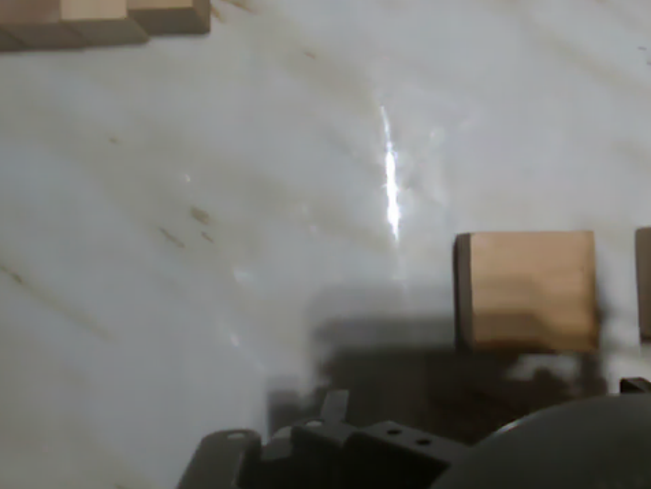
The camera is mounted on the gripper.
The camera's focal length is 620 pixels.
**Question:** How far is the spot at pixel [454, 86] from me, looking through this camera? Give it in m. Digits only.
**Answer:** 0.30

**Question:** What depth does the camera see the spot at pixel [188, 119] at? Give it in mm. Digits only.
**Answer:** 309

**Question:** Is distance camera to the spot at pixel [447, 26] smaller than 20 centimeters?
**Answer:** No.

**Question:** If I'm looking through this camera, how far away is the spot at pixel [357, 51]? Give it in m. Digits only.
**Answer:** 0.30

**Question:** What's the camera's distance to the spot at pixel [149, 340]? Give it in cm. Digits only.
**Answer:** 31

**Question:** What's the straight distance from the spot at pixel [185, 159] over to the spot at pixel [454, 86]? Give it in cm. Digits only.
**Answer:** 14

